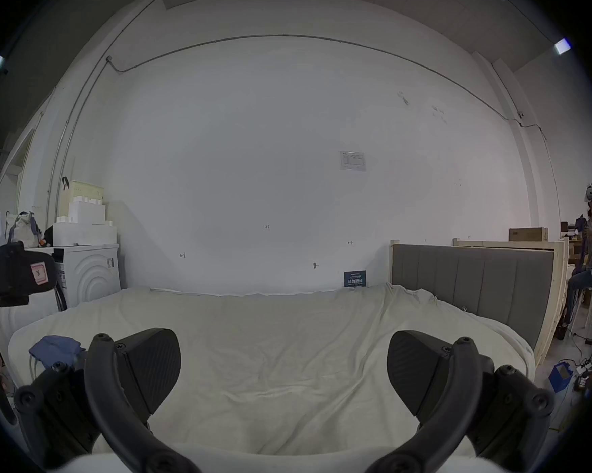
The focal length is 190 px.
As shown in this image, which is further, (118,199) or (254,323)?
(118,199)

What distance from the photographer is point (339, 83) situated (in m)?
1.430

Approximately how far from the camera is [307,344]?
23.13 inches

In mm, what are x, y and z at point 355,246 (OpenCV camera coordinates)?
(450, 77, 1395)

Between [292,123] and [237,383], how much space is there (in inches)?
63.85

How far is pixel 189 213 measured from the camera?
127.6 cm

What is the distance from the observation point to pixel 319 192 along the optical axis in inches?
54.23

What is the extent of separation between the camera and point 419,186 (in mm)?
1479

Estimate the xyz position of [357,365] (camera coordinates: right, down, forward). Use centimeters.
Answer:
(17.8, 36.2, 44.6)

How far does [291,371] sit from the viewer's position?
0.440m

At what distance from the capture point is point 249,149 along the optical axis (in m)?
1.331

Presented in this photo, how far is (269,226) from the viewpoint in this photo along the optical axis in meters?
1.334

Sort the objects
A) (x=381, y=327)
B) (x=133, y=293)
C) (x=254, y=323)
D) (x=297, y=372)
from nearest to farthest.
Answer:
1. (x=297, y=372)
2. (x=381, y=327)
3. (x=254, y=323)
4. (x=133, y=293)

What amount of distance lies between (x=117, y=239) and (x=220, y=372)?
1597mm

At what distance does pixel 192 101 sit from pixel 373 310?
2.083m

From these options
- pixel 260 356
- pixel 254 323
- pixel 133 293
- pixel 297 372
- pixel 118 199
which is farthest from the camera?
pixel 118 199

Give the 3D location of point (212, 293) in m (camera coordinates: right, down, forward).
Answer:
(-0.610, 0.415, 1.272)

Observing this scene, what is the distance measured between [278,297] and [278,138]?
1.158m

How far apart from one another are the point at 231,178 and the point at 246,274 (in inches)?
28.00

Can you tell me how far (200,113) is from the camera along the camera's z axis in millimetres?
1292

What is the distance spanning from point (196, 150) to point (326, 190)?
1.077 m

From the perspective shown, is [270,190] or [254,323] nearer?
[254,323]
